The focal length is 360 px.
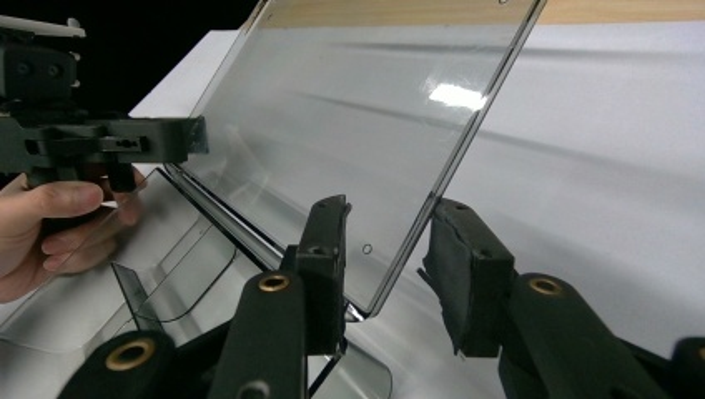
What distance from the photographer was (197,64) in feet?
1.504

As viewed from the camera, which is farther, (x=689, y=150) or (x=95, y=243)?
(x=95, y=243)

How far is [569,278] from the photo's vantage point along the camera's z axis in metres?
0.117

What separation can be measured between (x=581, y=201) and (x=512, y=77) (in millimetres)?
81

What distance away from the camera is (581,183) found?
13.3cm

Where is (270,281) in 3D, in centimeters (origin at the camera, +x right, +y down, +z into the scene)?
(-1.5, 1.5, 6.5)

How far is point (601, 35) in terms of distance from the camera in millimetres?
169

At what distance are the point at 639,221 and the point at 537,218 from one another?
0.098 ft

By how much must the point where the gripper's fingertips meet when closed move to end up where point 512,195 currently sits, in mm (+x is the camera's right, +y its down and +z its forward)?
(55, -8, 31)

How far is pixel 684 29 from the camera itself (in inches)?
5.89

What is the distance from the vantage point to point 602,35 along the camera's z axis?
0.168 metres

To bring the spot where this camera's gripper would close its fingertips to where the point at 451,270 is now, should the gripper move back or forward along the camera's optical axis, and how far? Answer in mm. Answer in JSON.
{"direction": "back", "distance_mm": 34}

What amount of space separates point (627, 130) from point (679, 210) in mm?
37

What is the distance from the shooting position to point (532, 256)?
0.126m

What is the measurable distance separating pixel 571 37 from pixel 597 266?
0.404 feet

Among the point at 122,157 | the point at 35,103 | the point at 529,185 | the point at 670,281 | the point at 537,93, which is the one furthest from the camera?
the point at 35,103

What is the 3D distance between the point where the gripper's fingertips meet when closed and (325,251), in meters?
0.044

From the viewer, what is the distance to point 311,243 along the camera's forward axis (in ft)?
0.240

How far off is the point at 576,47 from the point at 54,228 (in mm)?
322

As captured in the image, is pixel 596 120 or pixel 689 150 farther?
pixel 596 120

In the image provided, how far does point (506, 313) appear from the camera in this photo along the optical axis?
0.067 meters

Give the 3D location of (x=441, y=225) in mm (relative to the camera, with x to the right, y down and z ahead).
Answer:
(21, 6, 86)

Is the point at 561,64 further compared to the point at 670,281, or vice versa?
the point at 561,64

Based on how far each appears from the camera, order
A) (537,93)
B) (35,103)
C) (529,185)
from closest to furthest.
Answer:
(529,185)
(537,93)
(35,103)

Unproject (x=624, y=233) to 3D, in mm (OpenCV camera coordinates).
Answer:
(88, 11, 116)

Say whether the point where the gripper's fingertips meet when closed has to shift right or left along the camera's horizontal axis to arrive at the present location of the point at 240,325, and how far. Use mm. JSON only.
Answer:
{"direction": "left", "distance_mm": 25}
